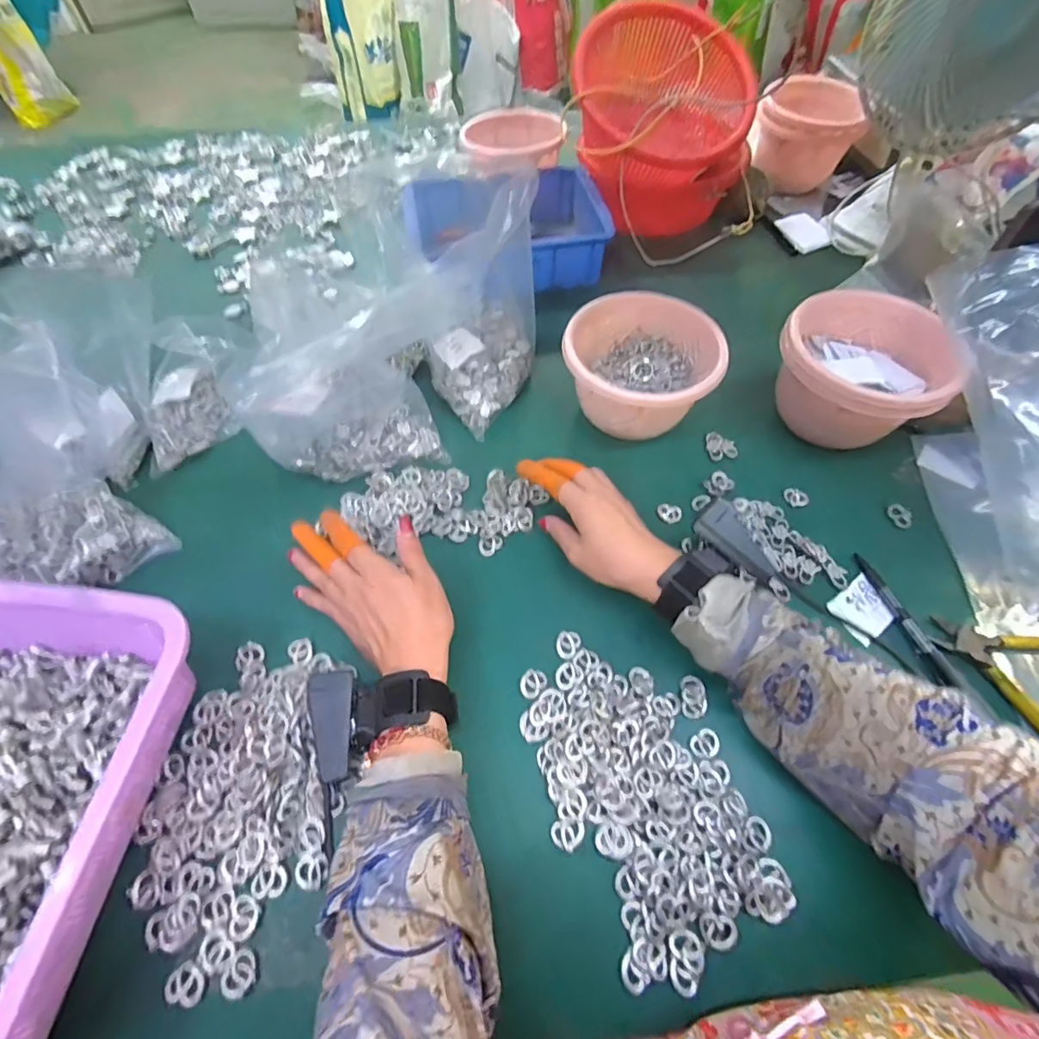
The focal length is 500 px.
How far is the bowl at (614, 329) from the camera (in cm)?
51.2
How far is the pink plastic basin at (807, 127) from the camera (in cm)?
74.9
